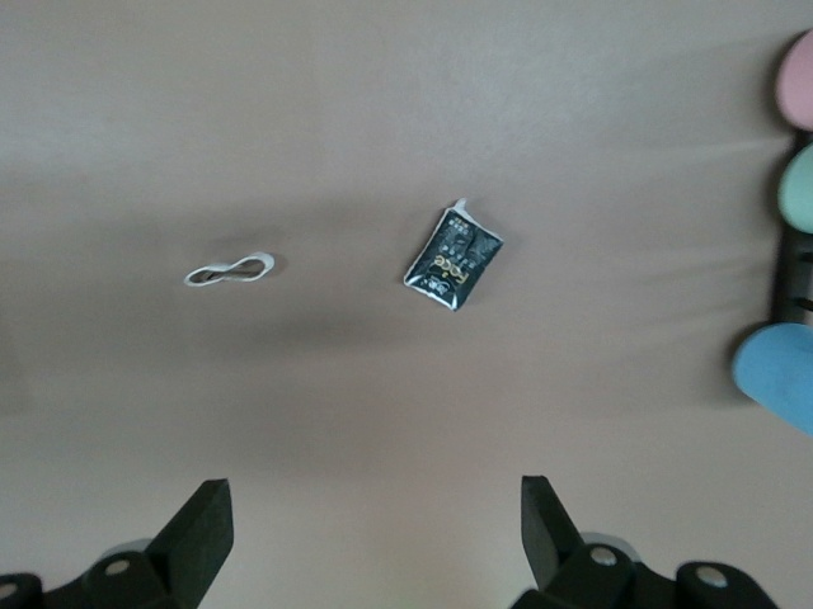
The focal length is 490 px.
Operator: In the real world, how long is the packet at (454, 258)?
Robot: I make the packet at (454, 258) about 7 centimetres.
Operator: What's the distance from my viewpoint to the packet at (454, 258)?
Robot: Maybe 41 centimetres.
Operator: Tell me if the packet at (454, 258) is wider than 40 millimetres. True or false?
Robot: True.
